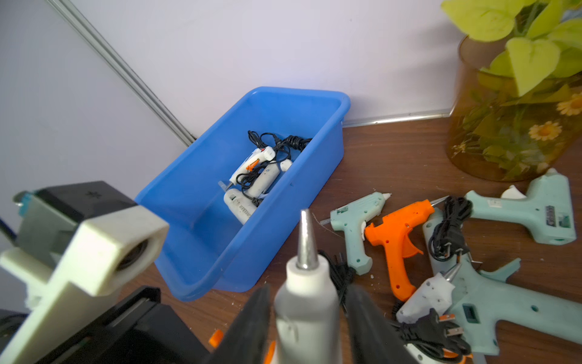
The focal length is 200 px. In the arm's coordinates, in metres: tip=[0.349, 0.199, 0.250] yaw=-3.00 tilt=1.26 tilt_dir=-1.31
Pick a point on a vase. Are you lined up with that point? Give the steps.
Vase: pixel (504, 135)
Going straight down, the gripper lands at: (311, 301)
Gap right in the picture ≈ 0.228 m
Gap up in the picture ≈ 0.202 m
Picture right, in the arm's axes = (cos(yaw), sin(yaw)) = (cos(-3.00), sin(-3.00)) = (-0.990, -0.141)
Picture up, in the arm's axes = (-sin(yaw), cos(yaw)) = (0.141, -0.990)
Move = gap right * picture right + gap up * picture up = 0.228 * (-0.990, -0.141) + 0.202 * (0.141, -0.990) = (-0.197, -0.232) m
Target = tip + move = (0.349, 0.199) + (-0.197, -0.232) = (0.152, -0.033) m
Length of the move = sqrt((-0.197)^2 + (-0.232)^2) = 0.304 m
Lined up (within 0.02 m)? 0.304 >= 0.02, so no
